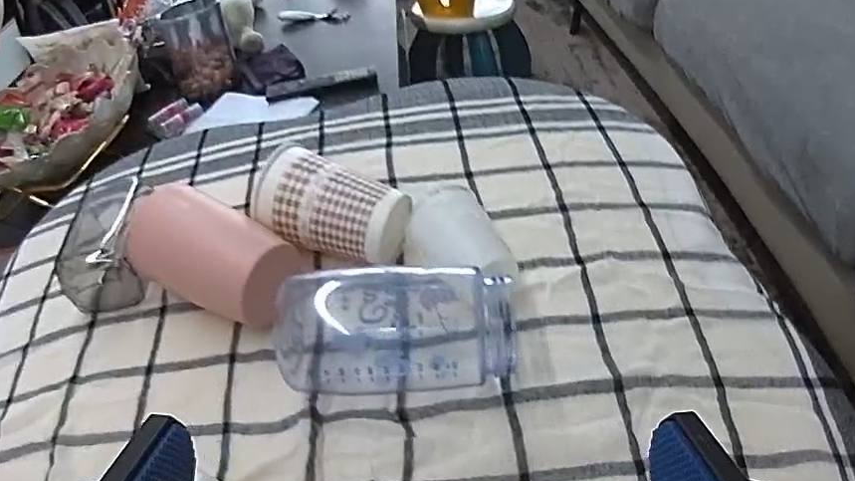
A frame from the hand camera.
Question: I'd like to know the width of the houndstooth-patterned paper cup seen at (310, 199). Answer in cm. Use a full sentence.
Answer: To grasp the houndstooth-patterned paper cup seen at (310, 199), the gripper must open about 5.8cm.

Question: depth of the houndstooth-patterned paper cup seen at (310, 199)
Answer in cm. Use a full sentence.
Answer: Looking through the camera, the houndstooth-patterned paper cup seen at (310, 199) is about 39.7cm away.

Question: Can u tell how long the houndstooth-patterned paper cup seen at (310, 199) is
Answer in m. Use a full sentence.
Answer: A ruler laid along the houndstooth-patterned paper cup seen at (310, 199) would read about 0.107m.

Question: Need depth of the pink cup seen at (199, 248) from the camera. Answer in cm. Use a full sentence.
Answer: Looking through the camera, the pink cup seen at (199, 248) is about 37.0cm away.

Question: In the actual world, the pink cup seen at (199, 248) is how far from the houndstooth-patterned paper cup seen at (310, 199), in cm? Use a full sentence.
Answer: The real-world distance between the pink cup seen at (199, 248) and the houndstooth-patterned paper cup seen at (310, 199) is approximately 7.9cm.

